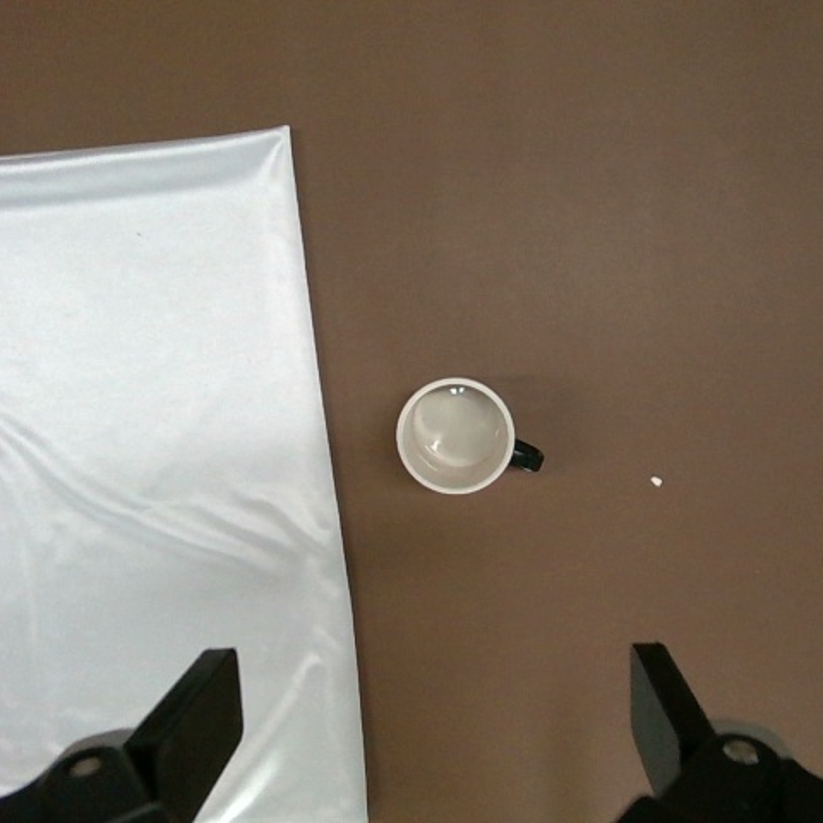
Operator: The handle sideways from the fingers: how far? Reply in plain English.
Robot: Approximately 5.9 cm right.
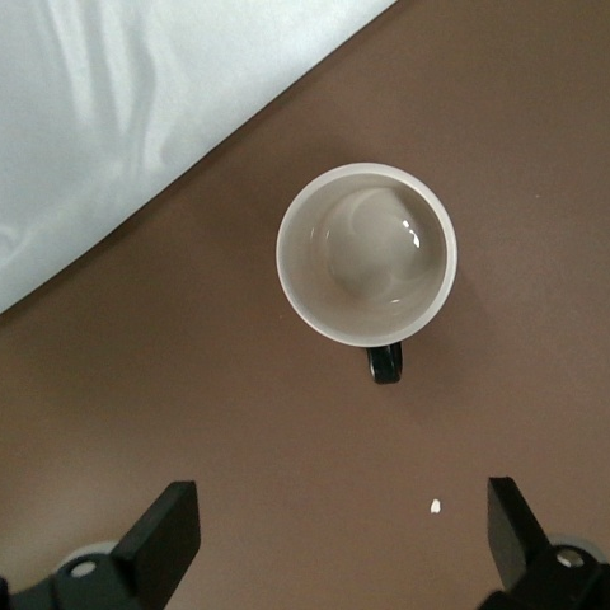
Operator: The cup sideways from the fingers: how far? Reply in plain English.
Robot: Approximately 0.6 cm right.
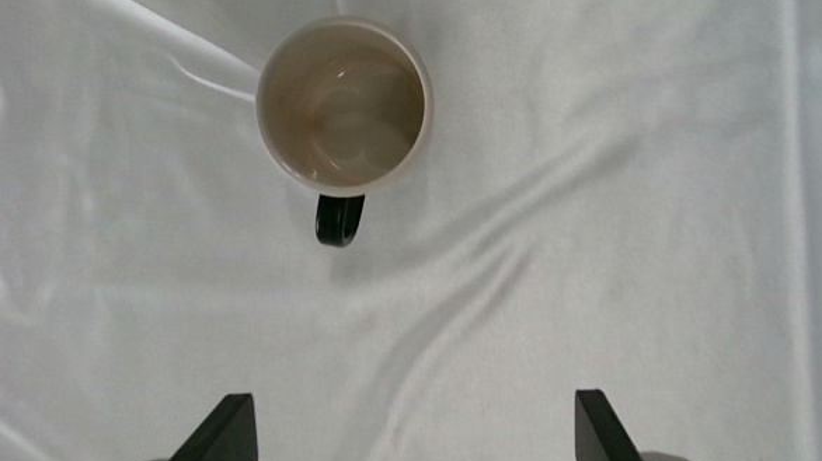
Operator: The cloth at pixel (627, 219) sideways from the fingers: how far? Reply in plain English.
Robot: Approximately 13.2 cm right.
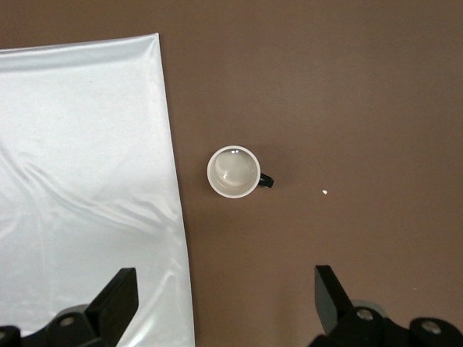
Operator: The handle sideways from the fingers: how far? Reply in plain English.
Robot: Approximately 5.4 cm right.
